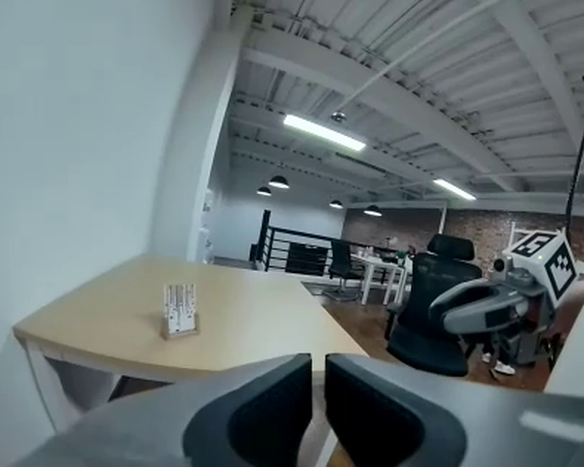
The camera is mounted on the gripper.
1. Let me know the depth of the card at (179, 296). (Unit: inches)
22
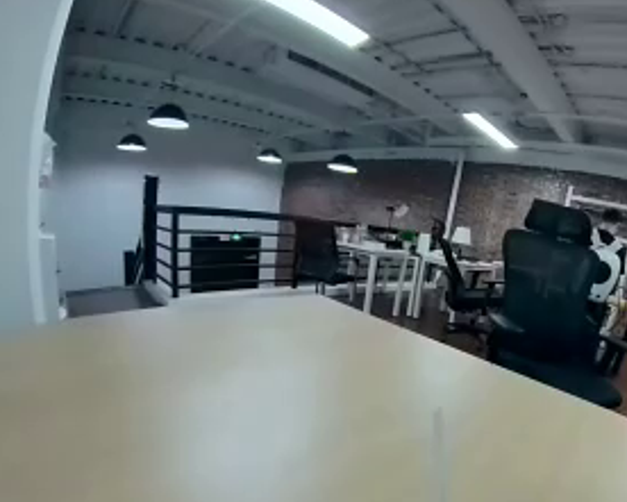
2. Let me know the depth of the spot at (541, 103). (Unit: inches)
111
